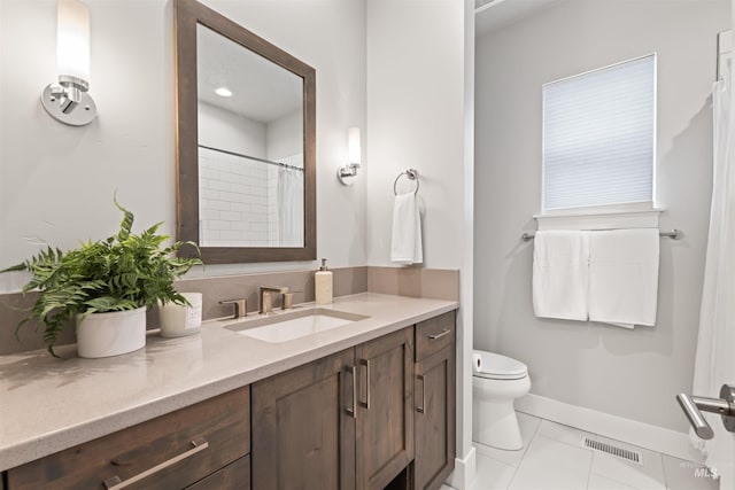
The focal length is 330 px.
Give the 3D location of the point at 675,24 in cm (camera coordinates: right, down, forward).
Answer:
(171, -122, 182)

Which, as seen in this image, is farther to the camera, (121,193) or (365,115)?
(365,115)

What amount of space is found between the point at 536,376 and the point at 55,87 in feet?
9.12

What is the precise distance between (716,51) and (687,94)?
0.73 feet

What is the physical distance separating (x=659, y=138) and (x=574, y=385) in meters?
1.56

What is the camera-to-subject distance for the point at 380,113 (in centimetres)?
195

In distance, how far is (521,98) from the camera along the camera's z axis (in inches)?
92.0

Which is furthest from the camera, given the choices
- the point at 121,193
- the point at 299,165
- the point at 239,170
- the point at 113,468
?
the point at 299,165

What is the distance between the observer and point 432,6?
173 cm

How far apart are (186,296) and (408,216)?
42.8 inches

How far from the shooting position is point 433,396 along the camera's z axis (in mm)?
1465

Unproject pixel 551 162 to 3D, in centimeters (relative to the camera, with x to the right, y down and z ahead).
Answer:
(125, -56, 223)

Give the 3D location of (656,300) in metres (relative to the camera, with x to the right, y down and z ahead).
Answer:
(1.62, 0.31, 1.84)

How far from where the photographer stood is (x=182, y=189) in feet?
3.81

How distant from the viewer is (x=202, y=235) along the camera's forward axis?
123cm

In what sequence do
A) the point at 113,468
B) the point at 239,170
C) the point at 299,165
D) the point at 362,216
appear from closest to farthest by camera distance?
the point at 113,468
the point at 239,170
the point at 299,165
the point at 362,216

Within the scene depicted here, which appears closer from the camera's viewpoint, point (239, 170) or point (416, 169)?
point (239, 170)

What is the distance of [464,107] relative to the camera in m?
1.64

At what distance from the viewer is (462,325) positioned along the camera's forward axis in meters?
1.65

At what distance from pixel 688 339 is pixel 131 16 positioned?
288 centimetres

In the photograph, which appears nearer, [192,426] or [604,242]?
[192,426]

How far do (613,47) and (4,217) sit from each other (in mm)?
2924

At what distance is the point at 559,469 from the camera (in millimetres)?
1709
